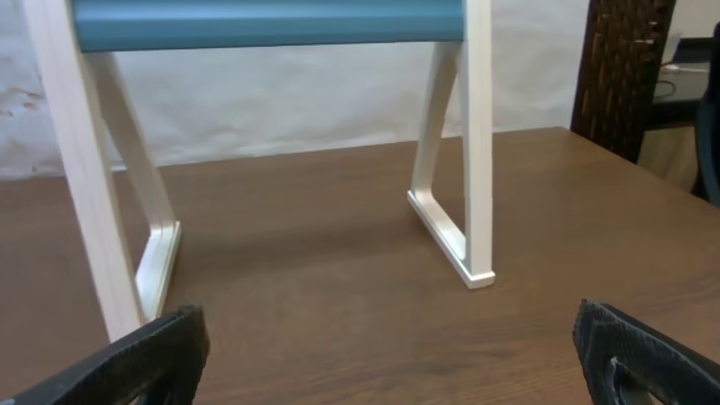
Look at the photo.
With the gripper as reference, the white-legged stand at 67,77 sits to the left.
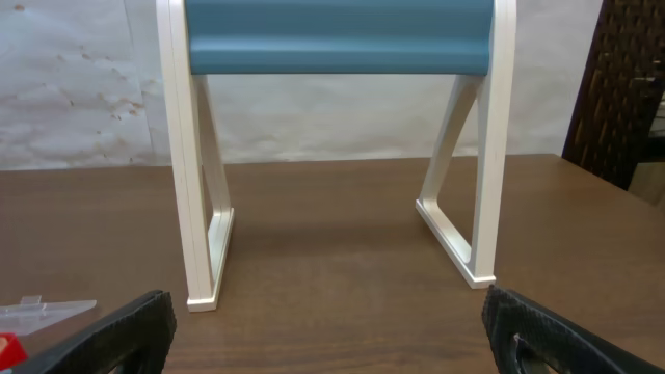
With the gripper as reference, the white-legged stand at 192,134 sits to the left.
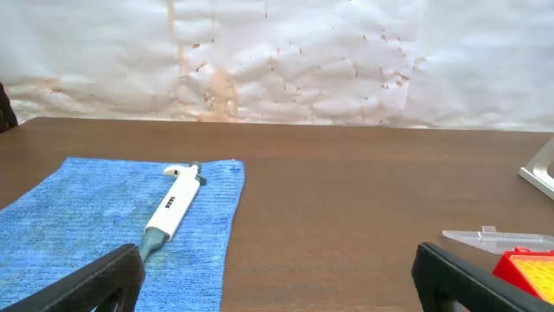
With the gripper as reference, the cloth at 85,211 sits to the left.
